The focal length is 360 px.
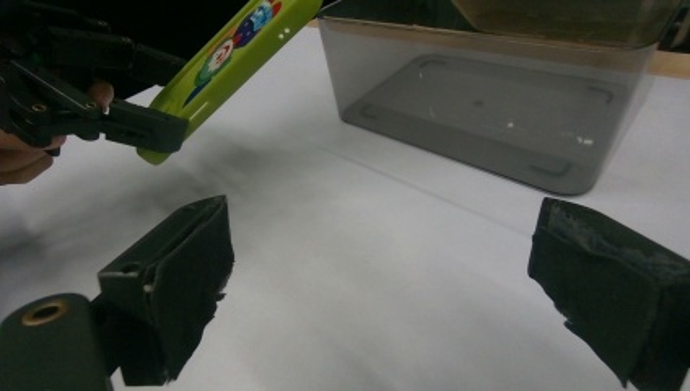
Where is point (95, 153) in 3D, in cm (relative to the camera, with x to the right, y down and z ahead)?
(-27.7, -4.6, 39.0)

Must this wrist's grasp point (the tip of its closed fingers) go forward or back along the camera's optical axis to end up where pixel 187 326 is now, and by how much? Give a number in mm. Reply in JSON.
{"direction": "back", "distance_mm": 43}

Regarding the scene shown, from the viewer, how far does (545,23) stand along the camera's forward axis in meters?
0.351

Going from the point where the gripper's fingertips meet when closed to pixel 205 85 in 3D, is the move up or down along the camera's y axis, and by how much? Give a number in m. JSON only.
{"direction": "up", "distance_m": 0.072}

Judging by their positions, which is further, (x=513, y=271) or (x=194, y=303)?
(x=513, y=271)

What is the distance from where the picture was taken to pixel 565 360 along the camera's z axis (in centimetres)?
16.3

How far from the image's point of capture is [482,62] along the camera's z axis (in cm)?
21.2

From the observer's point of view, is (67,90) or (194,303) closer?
(194,303)

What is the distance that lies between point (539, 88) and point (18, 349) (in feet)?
0.760

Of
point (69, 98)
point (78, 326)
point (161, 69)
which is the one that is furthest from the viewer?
point (161, 69)

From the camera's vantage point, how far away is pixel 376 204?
258mm

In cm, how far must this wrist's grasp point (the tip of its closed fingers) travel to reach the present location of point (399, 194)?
15.2

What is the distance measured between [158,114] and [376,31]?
154 mm

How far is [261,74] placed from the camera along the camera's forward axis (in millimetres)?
469

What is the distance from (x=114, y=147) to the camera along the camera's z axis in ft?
1.290

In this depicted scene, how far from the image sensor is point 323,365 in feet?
0.595

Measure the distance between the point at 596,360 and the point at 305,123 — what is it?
0.293 metres

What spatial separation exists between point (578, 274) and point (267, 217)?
0.222 meters

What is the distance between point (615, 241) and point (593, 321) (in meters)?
0.017

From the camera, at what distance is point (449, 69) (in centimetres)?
22.9

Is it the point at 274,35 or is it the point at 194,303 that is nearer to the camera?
the point at 194,303

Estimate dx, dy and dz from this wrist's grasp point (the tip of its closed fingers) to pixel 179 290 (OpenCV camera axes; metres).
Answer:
(-0.040, 0.012, -0.046)

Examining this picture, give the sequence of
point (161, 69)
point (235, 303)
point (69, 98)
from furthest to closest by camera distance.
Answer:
point (161, 69) → point (235, 303) → point (69, 98)

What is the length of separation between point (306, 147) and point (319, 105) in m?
0.075

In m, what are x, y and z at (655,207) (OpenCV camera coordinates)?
(0.189, 0.008, 0.213)

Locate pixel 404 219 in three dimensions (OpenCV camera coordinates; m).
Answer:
(0.041, 0.017, 0.243)

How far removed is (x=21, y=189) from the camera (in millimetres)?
362
